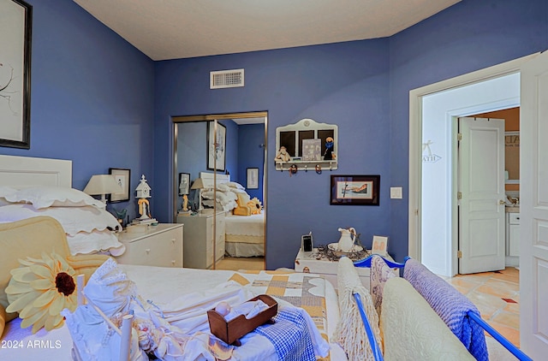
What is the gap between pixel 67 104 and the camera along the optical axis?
2.24 m

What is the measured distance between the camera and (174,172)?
3459 mm

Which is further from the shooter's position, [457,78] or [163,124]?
[163,124]

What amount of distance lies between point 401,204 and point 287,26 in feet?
7.06

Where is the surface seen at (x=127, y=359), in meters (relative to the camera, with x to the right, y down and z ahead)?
(-0.37, 0.46, 0.68)

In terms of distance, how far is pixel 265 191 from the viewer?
3223 millimetres

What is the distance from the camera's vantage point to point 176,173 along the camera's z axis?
3463 mm

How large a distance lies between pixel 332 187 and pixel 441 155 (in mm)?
1746

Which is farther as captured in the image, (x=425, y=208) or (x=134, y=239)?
(x=425, y=208)

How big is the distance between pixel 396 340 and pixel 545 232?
1644 mm

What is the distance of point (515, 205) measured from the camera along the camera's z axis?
3.83 metres

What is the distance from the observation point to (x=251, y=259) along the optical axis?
329 cm

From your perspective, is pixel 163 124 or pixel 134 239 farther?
pixel 163 124

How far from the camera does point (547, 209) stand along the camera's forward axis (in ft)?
5.63

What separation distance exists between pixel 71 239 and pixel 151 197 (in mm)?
1872

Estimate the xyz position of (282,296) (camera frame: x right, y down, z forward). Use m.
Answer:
(0.04, 0.64, 1.48)

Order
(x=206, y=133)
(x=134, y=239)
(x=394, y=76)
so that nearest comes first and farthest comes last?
(x=134, y=239), (x=394, y=76), (x=206, y=133)

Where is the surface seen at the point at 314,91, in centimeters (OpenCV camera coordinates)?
(46, -102, 307)

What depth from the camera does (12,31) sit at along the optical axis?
1819 mm

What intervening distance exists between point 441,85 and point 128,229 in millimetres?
3179

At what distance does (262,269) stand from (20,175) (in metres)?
2.38

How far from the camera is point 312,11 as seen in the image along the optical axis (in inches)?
95.5

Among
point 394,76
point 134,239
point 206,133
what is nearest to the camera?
point 134,239
